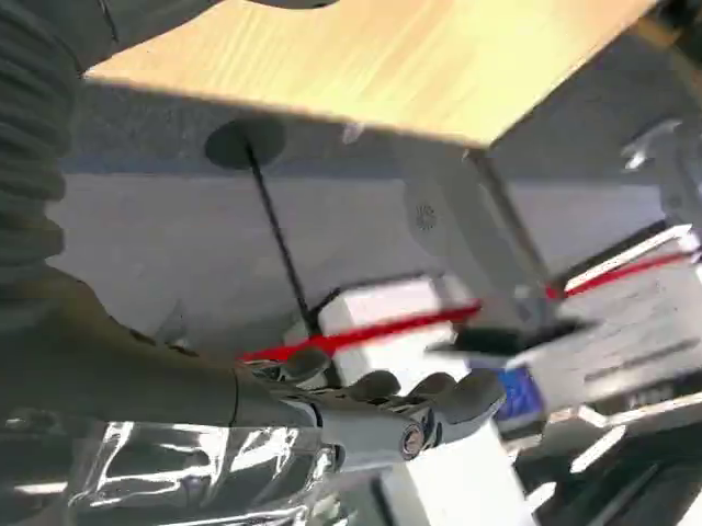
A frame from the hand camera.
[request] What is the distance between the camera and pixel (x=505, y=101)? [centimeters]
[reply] Roughly 57.3 centimeters
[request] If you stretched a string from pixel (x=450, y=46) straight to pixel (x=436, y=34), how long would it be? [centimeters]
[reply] Roughly 2.7 centimeters
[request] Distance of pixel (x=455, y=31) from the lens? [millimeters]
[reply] Roughly 433 millimeters
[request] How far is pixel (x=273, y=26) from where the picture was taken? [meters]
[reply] Roughly 0.365 meters
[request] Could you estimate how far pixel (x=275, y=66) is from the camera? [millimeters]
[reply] Roughly 402 millimeters
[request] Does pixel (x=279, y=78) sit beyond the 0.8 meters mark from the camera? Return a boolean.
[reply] False
